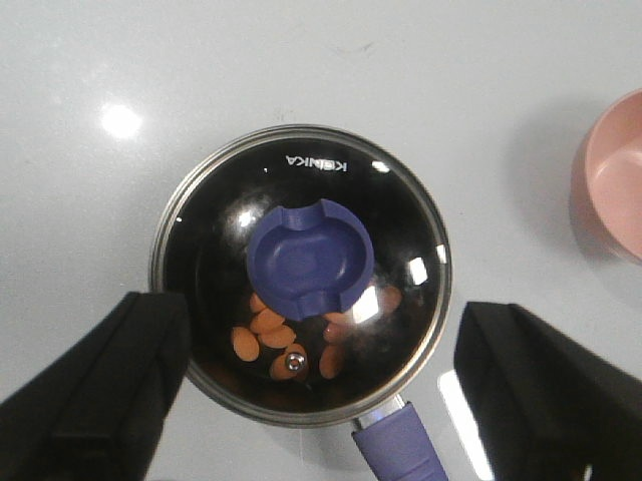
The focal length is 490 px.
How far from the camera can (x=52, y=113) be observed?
0.378 m

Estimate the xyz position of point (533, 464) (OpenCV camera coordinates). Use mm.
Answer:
(31, 36, 73)

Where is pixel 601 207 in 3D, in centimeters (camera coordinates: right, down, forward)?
(21.7, -0.8, 38.5)

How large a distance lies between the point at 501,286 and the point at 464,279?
0.028m

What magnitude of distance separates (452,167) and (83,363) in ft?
1.149

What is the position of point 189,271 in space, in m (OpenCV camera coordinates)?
(-0.076, 0.030, 0.281)

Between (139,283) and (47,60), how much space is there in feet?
0.622

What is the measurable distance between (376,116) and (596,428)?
0.346m

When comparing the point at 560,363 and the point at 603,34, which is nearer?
the point at 560,363

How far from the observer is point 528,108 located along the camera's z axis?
0.408 metres

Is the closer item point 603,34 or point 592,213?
point 592,213

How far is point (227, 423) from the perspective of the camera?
13.65 inches

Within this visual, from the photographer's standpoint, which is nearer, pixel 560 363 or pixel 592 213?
pixel 560 363

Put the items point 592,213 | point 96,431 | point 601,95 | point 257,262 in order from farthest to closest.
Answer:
point 601,95, point 592,213, point 257,262, point 96,431

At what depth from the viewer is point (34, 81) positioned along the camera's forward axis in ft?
1.253

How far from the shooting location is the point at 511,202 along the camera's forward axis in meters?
0.392

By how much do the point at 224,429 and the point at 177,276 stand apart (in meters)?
0.133

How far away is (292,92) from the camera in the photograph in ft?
1.304

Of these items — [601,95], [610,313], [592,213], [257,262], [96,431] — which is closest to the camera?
[96,431]

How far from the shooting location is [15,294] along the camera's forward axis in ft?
1.157

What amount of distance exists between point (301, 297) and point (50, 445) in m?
0.168

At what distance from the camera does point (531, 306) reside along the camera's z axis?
0.377 m

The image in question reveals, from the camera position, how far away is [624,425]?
2.65 inches
